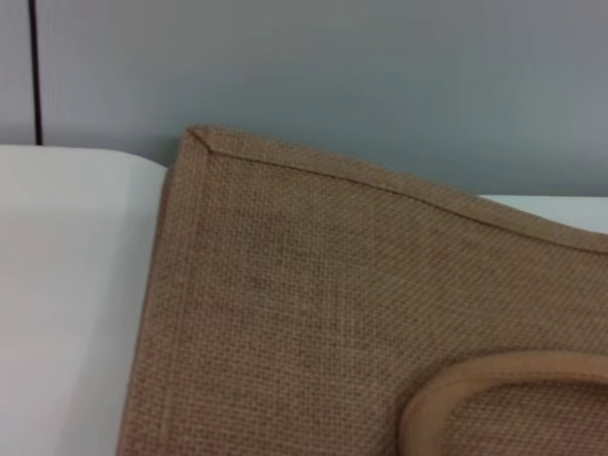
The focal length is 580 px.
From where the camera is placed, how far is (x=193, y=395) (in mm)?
188

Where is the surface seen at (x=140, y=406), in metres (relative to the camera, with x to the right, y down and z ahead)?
(-0.049, 0.054, 0.180)

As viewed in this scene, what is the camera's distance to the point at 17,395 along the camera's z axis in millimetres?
195

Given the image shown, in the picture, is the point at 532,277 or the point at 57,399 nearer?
the point at 57,399

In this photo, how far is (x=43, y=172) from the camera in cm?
25.0

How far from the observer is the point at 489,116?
0.30 meters

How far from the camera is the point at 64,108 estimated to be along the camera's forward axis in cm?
25.8

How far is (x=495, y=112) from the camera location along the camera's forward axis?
0.30 m

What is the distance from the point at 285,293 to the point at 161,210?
6.2 centimetres

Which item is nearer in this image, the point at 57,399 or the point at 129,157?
the point at 57,399

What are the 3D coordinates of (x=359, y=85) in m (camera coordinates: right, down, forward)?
(0.029, -0.068, 0.273)

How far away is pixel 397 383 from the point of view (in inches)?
8.48

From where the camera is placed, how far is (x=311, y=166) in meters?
0.26

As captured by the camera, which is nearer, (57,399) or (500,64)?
(57,399)

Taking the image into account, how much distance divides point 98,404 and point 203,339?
42 millimetres

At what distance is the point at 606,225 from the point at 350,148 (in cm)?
15.6

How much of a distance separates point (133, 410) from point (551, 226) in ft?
0.76

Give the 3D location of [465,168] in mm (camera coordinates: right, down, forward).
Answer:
(94, -35, 326)

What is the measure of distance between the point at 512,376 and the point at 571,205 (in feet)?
0.48

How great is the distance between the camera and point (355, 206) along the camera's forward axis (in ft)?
0.86
